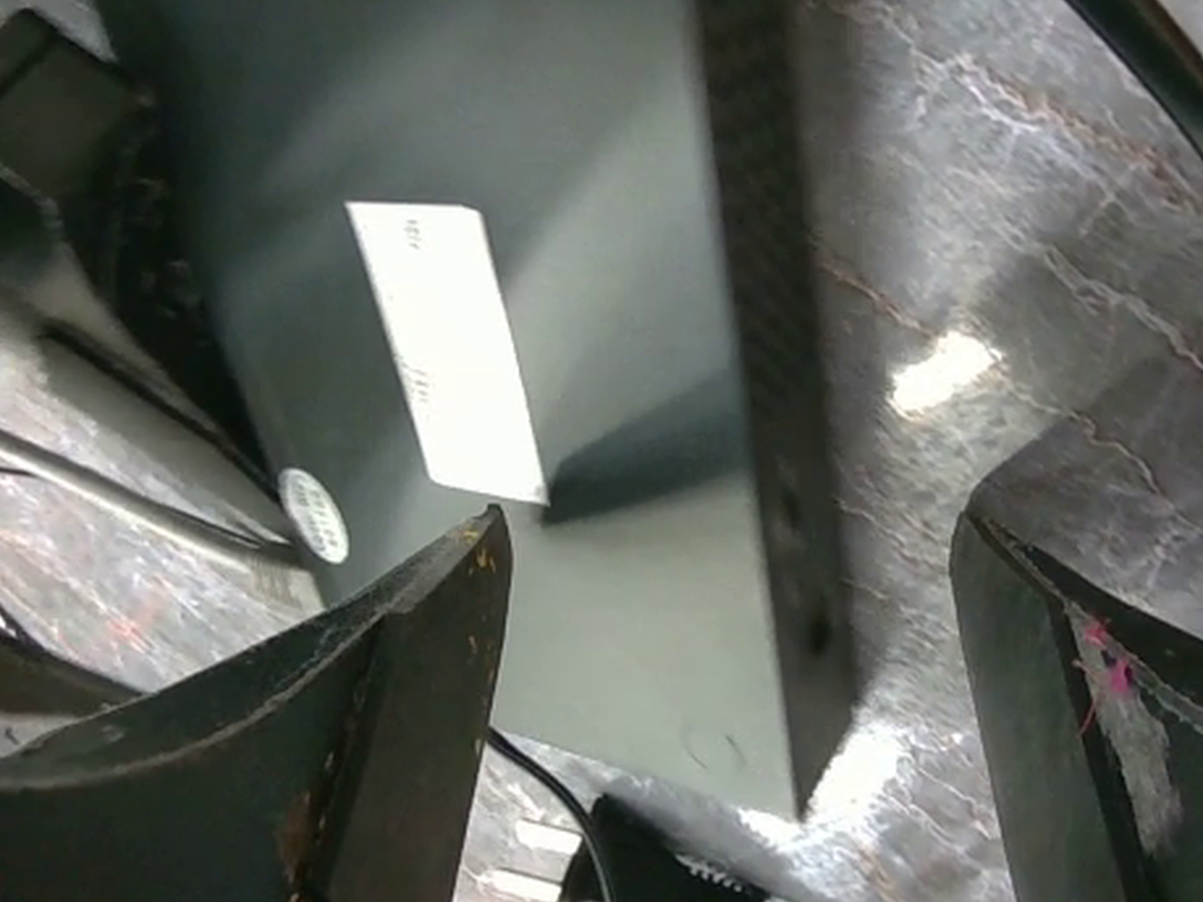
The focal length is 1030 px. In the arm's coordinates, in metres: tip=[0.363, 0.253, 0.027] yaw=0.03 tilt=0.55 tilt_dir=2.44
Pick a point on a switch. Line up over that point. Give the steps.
Switch: pixel (567, 294)
Going straight down, the gripper lands at: (731, 544)
Offset right in the image ≈ -0.018 m
Offset up in the image ≈ 0.040 m
Image right, in the arm's axes = (cos(yaw), sin(yaw)) = (cos(0.03), sin(0.03)) = (1.000, 0.030)
Image up, in the arm's axes = (-sin(yaw), cos(yaw)) = (-0.030, 1.000)
Move = offset right · image right + offset up · image up = -0.018 · (1.000, 0.030) + 0.040 · (-0.030, 1.000) = (-0.019, 0.039) m
Goal = tip + move = (0.363, 0.253) + (-0.019, 0.039) = (0.344, 0.292) m
Length of the move = √((-0.019)² + 0.039²) = 0.043 m
Already lined up (within 0.02 m)? 0.043 ≥ 0.02, so no
